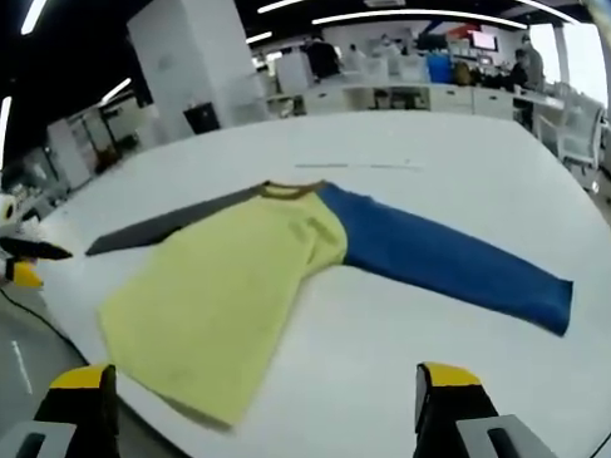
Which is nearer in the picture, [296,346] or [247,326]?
[296,346]

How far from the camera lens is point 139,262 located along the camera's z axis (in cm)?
40.8

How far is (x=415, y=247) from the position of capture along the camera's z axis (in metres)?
0.313

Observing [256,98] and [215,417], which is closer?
[215,417]

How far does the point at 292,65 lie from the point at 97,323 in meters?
2.599

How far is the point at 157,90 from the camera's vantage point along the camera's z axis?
2.723 metres

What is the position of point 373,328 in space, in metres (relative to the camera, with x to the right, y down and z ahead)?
(0.067, 0.092, 0.237)

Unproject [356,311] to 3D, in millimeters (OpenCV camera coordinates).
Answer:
(54, 82, 258)

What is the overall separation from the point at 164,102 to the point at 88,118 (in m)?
3.497

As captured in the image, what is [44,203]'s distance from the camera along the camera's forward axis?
3.409 metres

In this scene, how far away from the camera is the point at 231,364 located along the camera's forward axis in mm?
219

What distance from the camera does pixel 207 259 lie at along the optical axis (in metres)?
0.373

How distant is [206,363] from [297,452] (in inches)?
4.98

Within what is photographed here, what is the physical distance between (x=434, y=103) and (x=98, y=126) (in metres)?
6.469

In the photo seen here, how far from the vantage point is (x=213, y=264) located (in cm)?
36.1

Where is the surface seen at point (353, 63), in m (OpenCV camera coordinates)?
(1.199, -3.723, 5.111)

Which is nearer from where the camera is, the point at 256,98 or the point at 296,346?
the point at 296,346

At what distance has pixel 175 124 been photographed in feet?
9.681

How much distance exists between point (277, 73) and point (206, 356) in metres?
2.674

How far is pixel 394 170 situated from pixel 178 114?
3.184 m

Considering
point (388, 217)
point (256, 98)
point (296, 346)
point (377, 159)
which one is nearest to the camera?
point (296, 346)

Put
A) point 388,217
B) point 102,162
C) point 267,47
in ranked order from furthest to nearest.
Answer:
point 267,47, point 102,162, point 388,217

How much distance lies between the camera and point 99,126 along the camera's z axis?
14.685 ft
